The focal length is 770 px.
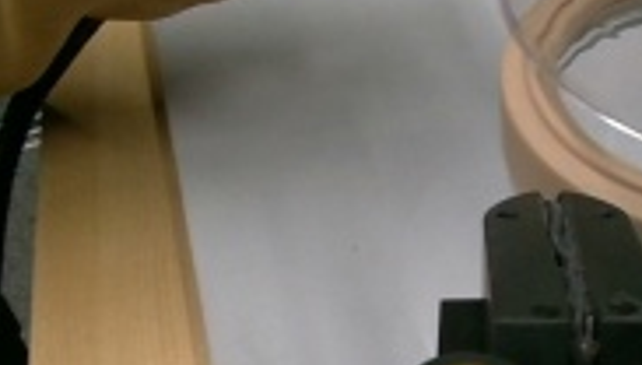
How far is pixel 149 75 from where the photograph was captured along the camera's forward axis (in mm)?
308

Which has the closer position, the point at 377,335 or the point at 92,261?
the point at 377,335

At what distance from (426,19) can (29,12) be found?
0.131m

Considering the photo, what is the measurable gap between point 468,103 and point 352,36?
59 millimetres

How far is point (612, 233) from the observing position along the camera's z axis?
0.088 meters

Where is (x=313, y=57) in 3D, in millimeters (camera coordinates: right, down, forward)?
(-1, -46, 289)

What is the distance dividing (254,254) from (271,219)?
0.044 ft

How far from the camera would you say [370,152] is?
0.250 m

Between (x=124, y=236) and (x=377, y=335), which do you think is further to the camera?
(x=124, y=236)

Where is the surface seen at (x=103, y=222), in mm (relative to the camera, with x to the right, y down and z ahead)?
(-68, 13, 266)

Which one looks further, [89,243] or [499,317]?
[89,243]

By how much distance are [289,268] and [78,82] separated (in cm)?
13.7

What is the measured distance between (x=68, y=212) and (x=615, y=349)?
0.230 metres

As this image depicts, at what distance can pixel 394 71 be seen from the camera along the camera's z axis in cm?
27.4

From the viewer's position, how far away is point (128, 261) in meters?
0.252

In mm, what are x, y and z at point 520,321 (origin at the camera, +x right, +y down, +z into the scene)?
(20, 14, 76)

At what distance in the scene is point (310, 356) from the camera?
206mm

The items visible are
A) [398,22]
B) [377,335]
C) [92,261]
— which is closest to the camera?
[377,335]

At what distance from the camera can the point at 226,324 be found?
22.0 cm

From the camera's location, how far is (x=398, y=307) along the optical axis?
0.209 m

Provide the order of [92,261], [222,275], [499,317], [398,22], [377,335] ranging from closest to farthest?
[499,317]
[377,335]
[222,275]
[92,261]
[398,22]

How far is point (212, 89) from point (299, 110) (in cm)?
3.7

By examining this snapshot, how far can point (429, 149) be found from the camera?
0.245m
